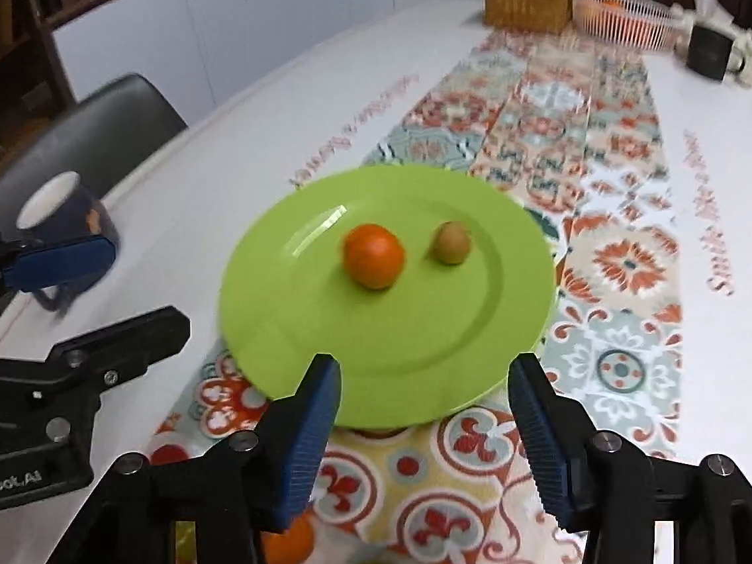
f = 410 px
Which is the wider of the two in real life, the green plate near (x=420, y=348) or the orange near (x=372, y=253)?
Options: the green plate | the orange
the green plate
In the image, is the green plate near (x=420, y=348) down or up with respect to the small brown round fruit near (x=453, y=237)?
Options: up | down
down
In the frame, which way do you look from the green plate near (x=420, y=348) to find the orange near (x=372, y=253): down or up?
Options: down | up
up
